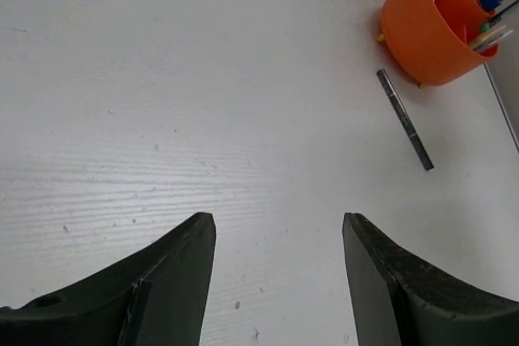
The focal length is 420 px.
- How far from the camera would you say the orange container seen at (431, 49) is in centimeters?
- About 50.9 centimeters
- How far must the arm move sideways so the gripper is aligned with the orange container seen at (431, 49) in centimeters?
- Right by 17.4 centimeters
